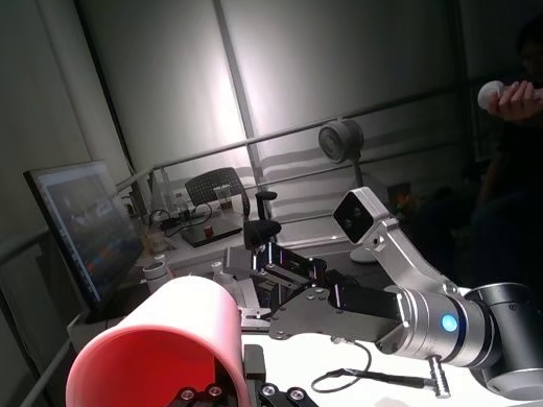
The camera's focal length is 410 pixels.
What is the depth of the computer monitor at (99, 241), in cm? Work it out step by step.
Real span ≈ 35.4 cm
Opposite edges: (63, 167), (119, 283)
Apparent span = √((119 - 63)² + (283 - 167)²) = 129 px
Distance from the camera = focal length × real span / apparent span = 410 × 35.4 / 129 = 112.5 cm
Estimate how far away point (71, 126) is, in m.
2.24
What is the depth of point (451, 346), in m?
0.32
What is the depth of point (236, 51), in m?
2.91
